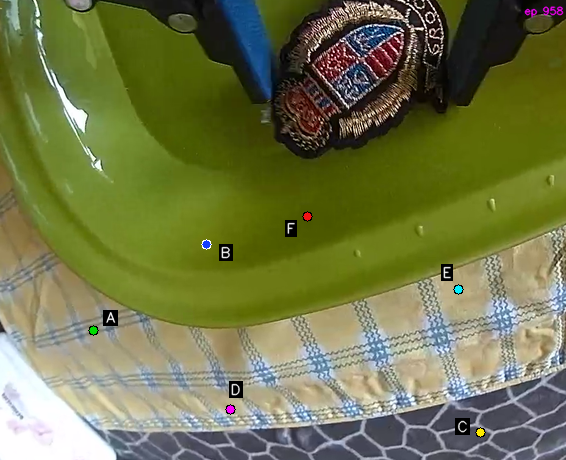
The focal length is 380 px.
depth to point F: 0.12 m
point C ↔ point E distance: 0.12 m
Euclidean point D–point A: 0.10 m
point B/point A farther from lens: Point A
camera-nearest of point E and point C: Point E
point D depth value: 0.21 m
